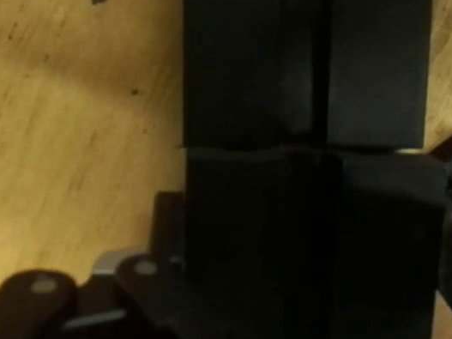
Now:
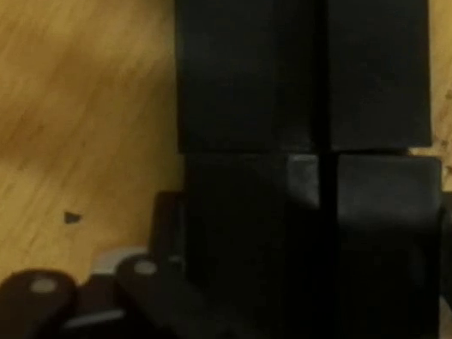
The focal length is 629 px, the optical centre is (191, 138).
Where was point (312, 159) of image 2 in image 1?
moved
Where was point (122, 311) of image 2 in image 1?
on the gripper
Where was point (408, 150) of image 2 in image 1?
moved
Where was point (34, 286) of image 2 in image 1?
on the gripper
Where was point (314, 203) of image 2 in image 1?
moved
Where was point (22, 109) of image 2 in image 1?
out of view
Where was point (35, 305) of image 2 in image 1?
on the gripper
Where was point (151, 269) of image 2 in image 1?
on the gripper
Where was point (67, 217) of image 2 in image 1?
out of view
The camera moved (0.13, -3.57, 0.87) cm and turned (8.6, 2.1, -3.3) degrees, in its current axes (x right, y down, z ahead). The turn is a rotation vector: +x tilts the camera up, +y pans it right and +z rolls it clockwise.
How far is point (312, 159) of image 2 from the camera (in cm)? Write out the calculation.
In image 1: it moved, so can't triangulate
Depth by eye ≈ 16.4 cm
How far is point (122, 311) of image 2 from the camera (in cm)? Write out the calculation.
In image 1: it moves with the camera, so can't triangulate
Depth by eye ≈ 11.5 cm
